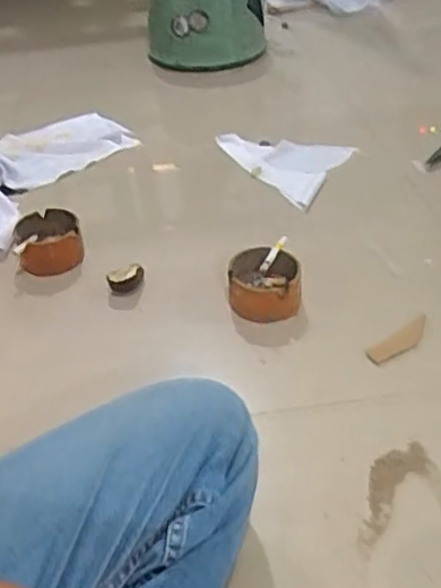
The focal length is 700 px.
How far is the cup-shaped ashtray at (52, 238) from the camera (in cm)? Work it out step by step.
Opposite edges: (12, 242), (83, 242)
Physical size ~ 9.1 cm
Apparent size = 83 - 12 = 71 px
Depth = focal length * physical size / apparent size = 700 * 9.1 / 71 = 89.7 cm
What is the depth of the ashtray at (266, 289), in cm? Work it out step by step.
Opposite edges: (264, 246), (264, 323)
Physical size ~ 8.8 cm
Apparent size = 323 - 246 = 77 px
Depth = focal length * physical size / apparent size = 700 * 8.8 / 77 = 80.0 cm
